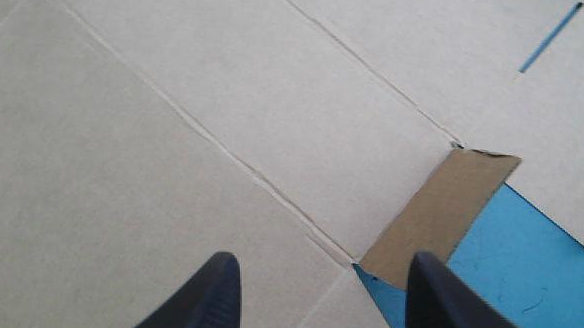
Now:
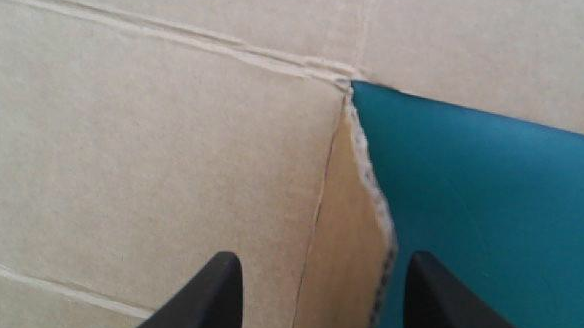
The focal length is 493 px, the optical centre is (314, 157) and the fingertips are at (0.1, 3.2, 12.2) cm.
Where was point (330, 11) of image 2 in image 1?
[463, 113]
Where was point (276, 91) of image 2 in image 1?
[422, 132]
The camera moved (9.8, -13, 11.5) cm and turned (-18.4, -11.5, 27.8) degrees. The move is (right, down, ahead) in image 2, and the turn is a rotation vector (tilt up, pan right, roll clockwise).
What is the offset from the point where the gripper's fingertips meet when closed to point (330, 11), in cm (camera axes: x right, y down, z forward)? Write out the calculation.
Same point in image 1: (463, 113)
Lens distortion: small
Without the rotation = (463, 113) rotated by (18.4, 11.5, -27.8) degrees = (511, -171)
Parallax in y = -171 − 11 = -182 px
Pixels from centre = -171 − 157 = -328 px
Depth = (focal length × move down − pixels from centre × move ahead) / parallax = (493 × (-13) − (-328) × 11.5) / (-182) = (-6409 − (-3772)) / (-182) = -2637 / (-182) = 14.5 cm
Right of the camera = (x − centre x) × depth / focal length = (330 − 314) × 14.5 / 493 = 0.5 cm
Down from the camera = (y − centre y) × depth / focal length = (11 − 157) × 14.5 / 493 = -4.3 cm
Offset = (right, down, depth) − fingertips = (0.5, -4.3, 14.5) − (0.1, 3.2, 12.2) = (0.4, -7.5, 2.3) cm
Would the fingertips close on that exact spot? no
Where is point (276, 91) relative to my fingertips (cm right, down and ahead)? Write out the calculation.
Same point in image 1: (422, 132)
Lens distortion: small
Without the rotation = (422, 132) rotated by (18.4, 11.5, -27.8) degrees = (473, -120)
Parallax in y = -120 − 91 = -211 px
Pixels from centre = -120 − 157 = -277 px
Depth = (focal length × move down − pixels from centre × move ahead) / parallax = (493 × (-13) − (-277) × 11.5) / (-211) = (-6409 − (-3185.5)) / (-211) = -3223.5 / (-211) = 15.3 cm
Right of the camera = (x − centre x) × depth / focal length = (276 − 314) × 15.3 / 493 = -1.2 cm
Down from the camera = (y − centre y) × depth / focal length = (91 − 157) × 15.3 / 493 = -2.0 cm
Offset = (right, down, depth) − fingertips = (-1.2, -2.0, 15.3) − (0.1, 3.2, 12.2) = (-1.3, -5.2, 3.1) cm
Would the fingertips close on that exact spot? no
